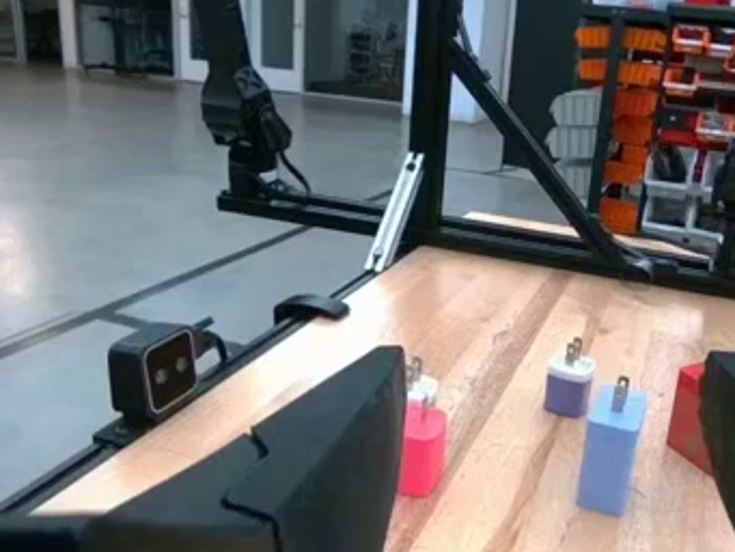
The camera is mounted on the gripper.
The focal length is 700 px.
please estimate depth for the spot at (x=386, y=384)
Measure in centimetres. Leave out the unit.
9.2
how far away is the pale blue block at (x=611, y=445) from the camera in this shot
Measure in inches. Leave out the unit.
14.3
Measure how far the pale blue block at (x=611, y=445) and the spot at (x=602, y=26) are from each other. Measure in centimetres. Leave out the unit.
228.6
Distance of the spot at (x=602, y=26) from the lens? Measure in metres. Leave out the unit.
2.320
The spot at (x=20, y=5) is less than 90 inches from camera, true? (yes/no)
No.
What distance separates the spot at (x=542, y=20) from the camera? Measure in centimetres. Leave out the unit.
351.4
